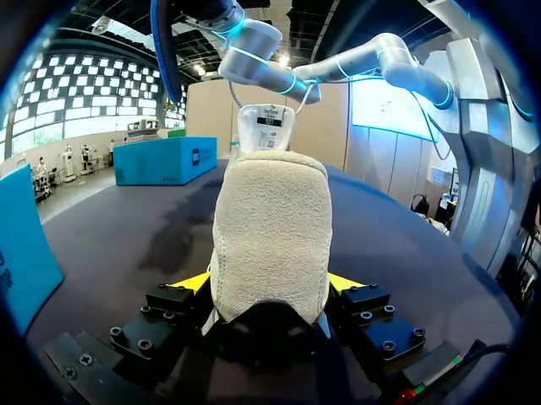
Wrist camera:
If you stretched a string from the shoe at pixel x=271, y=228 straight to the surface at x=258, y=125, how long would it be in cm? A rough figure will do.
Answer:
17 cm
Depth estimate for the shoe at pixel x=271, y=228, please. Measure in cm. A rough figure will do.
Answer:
8 cm
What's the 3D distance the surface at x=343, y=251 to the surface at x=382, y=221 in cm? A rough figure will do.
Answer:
16 cm
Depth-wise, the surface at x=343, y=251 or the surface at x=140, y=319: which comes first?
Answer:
the surface at x=140, y=319
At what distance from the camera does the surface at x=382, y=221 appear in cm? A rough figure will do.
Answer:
31 cm
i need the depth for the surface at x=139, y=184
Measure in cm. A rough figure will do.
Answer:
47 cm
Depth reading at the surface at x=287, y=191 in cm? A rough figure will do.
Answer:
7 cm
